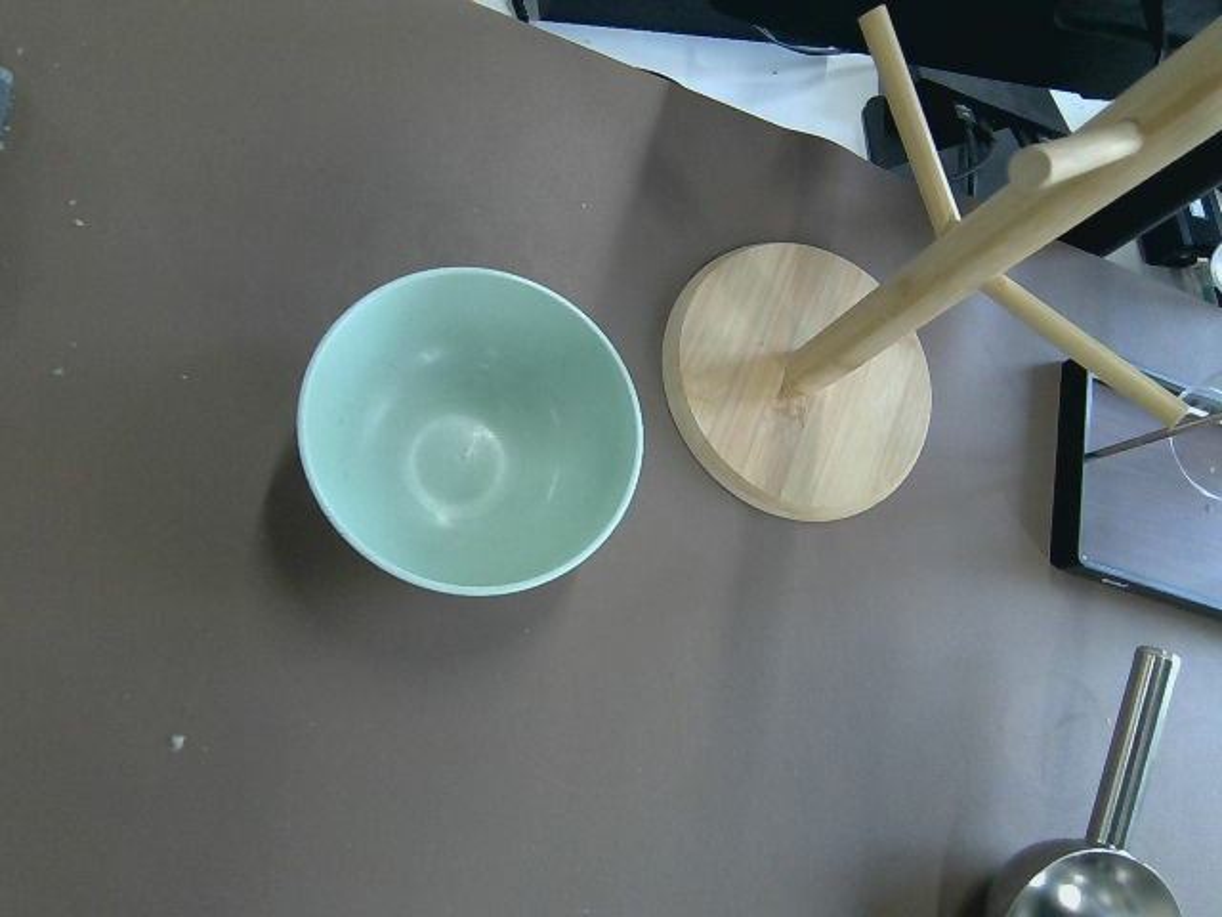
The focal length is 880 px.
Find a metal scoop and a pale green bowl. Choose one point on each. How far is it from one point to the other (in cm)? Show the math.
Metal scoop: pixel (1089, 877), depth ≈ 39.5 cm
Pale green bowl: pixel (468, 411), depth ≈ 39.0 cm
Offset across the image ≈ 34.7 cm
Depth offset = 39.5 - 39.0 = 0.5 cm
Total distance = √(offset across the image² + depth offset²) = √(34.7² + 0.5²) = 34.7 cm
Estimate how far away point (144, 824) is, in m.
0.324
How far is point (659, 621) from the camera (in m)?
0.403
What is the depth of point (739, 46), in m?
0.649
